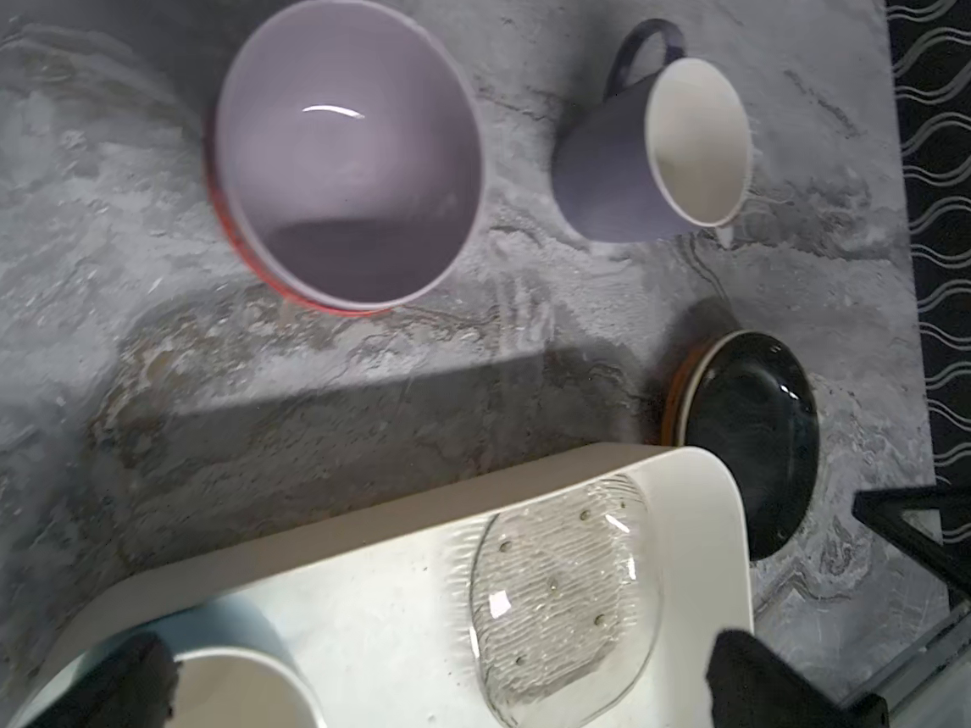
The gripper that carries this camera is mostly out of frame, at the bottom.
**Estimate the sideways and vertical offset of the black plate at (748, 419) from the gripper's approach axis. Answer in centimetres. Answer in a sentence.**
Aligning the claw with the black plate at (748, 419) in the tool frame takes 24.1 cm right and 16.2 cm down.

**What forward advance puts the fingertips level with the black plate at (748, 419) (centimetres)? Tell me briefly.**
Something like 30.3 cm.

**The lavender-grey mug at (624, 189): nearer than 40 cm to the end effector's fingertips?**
yes

